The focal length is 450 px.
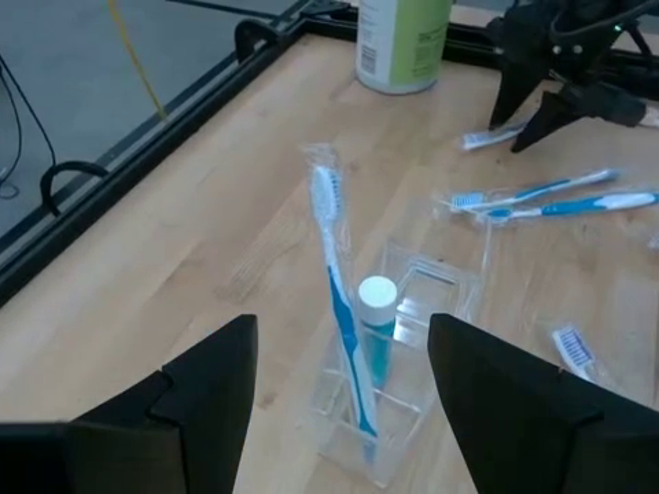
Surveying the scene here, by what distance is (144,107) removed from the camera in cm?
208.3

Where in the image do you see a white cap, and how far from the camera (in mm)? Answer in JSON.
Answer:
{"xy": [378, 294], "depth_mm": 261}

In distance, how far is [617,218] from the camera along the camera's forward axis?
1.404 feet

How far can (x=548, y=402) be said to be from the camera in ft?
0.214

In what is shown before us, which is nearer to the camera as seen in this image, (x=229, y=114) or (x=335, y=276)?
(x=335, y=276)

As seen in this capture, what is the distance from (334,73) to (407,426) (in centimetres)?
47.0

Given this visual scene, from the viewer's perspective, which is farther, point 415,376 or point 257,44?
point 257,44

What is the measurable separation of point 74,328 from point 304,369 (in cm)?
19.6

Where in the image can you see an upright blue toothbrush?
(338, 294)

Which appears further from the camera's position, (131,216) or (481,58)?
(481,58)

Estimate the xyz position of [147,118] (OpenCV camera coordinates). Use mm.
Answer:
(-851, -599, 2023)

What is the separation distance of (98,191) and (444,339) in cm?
43.3

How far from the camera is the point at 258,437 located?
0.988 ft

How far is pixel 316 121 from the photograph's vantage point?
0.537m

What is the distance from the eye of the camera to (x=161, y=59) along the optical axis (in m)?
2.372

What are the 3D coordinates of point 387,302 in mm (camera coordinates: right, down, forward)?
(33, 32, 258)

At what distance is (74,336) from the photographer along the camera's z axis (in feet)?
1.151

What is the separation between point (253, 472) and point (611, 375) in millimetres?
262

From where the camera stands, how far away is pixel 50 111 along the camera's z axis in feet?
6.833
